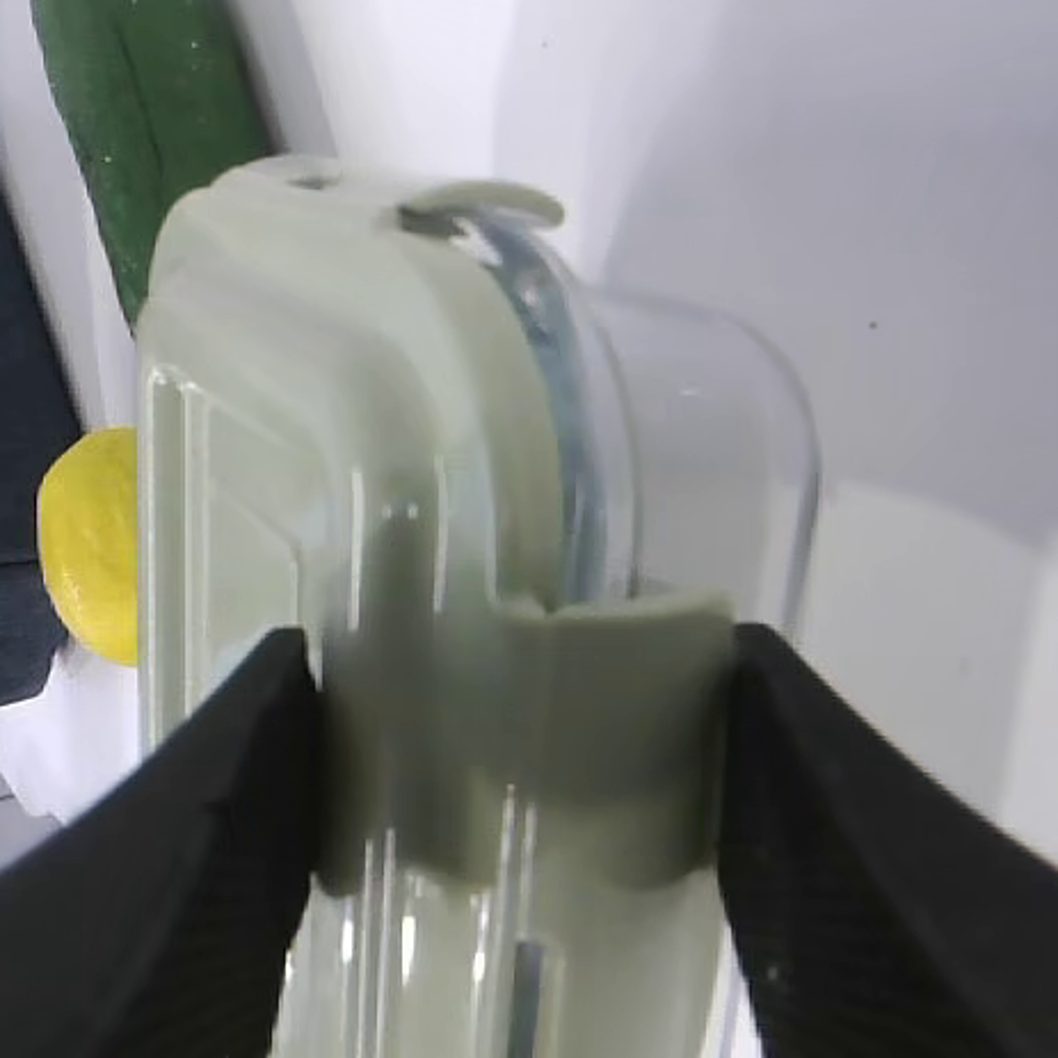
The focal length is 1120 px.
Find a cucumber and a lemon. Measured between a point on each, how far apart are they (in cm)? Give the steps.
Cucumber: at (142, 51), depth ≈ 25.0 cm
Lemon: at (87, 497), depth ≈ 30.2 cm
Gap in the image plane ≈ 10.5 cm
Depth gap = 30.2 − 25.0 = 5.2 cm
Straight-line distance = √(gap in the image plane² + depth gap²) = √(10.5² + 5.2²) = 11.7 cm
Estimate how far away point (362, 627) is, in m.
0.099
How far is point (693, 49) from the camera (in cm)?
16.7
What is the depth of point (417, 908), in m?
0.101
